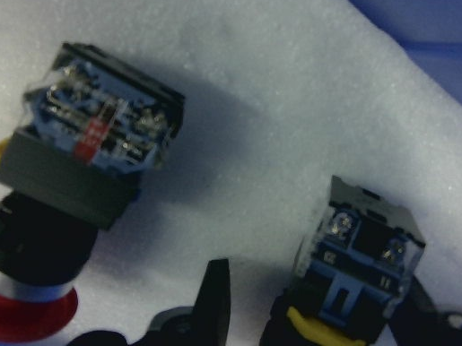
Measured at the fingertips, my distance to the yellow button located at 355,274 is 4.2 cm.
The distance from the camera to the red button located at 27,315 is 11.5 cm.
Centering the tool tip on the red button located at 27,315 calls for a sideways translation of 8.0 cm left.
